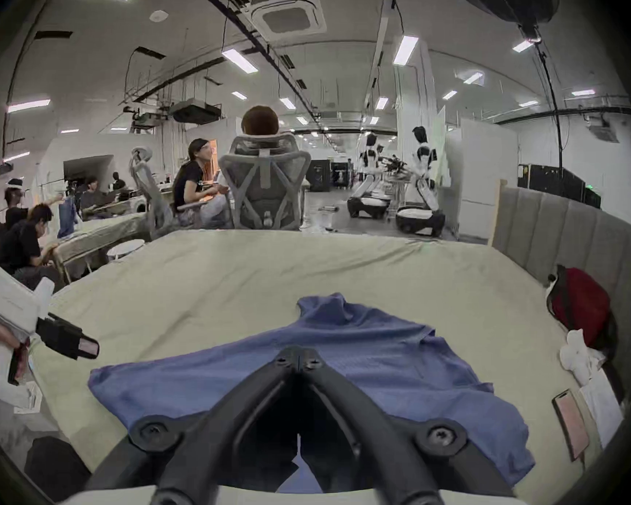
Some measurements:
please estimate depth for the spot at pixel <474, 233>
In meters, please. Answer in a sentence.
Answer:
I'd estimate 2.48 m.
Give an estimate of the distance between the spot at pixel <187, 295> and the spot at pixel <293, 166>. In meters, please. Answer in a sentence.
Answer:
It's about 0.88 m.
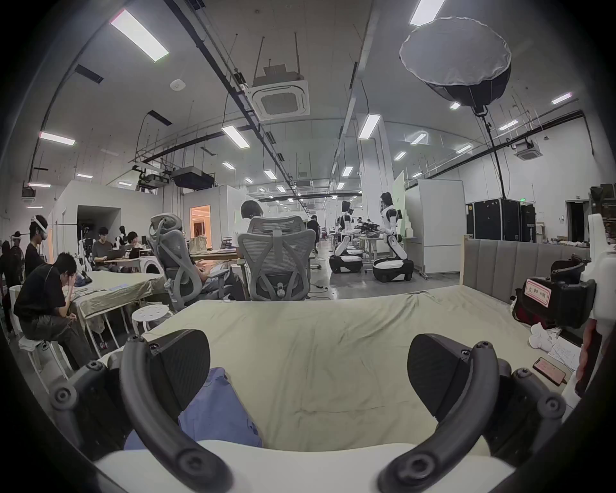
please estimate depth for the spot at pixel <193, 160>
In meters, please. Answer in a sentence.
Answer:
I'd estimate 5.85 m.
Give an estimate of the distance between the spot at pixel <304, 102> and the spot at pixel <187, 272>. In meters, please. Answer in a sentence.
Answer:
It's about 3.19 m.
